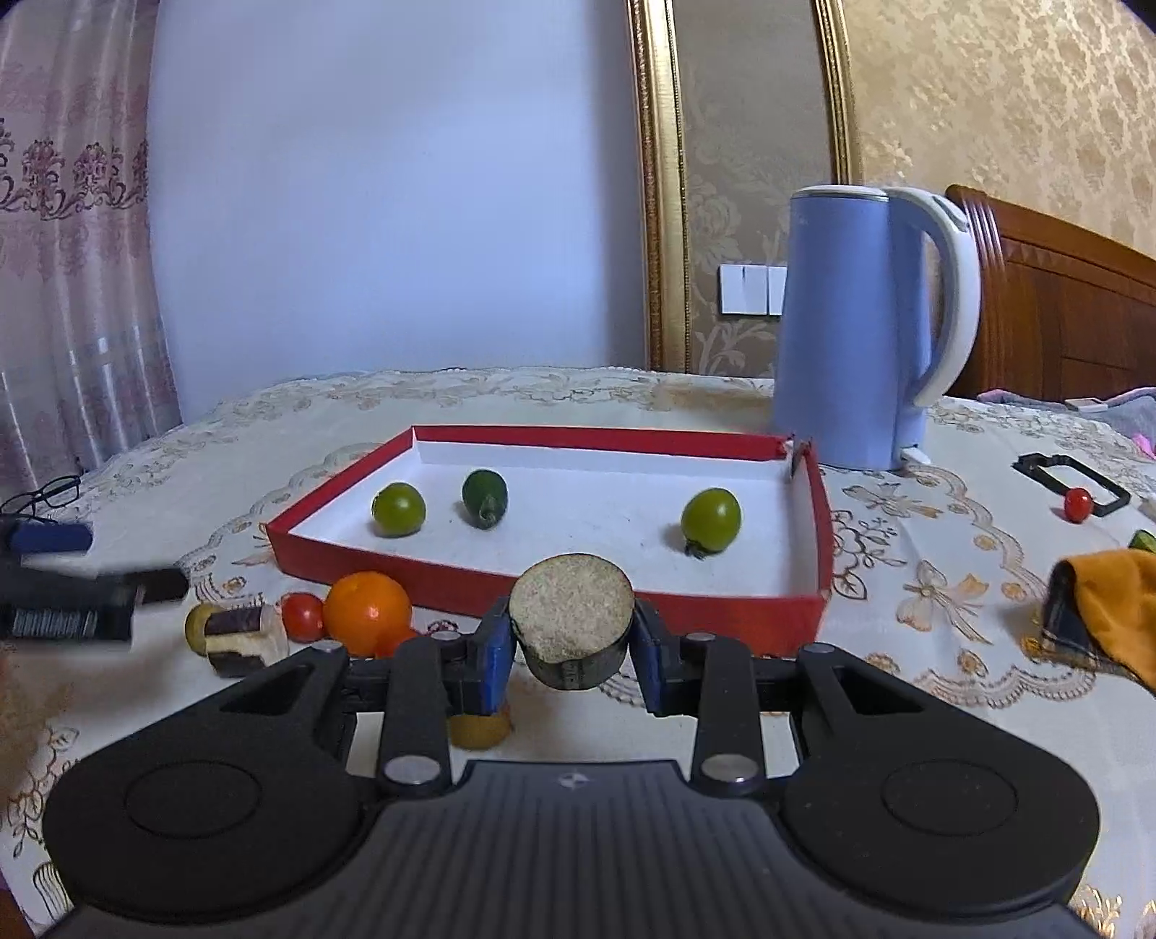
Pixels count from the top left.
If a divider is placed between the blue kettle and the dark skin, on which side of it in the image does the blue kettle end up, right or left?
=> right
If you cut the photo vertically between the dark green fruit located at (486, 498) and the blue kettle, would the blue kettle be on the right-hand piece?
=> yes
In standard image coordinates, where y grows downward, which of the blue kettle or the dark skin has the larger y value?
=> the dark skin
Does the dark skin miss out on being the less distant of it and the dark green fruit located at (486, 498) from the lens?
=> no
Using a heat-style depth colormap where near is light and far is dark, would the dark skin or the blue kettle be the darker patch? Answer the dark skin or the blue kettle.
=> the blue kettle
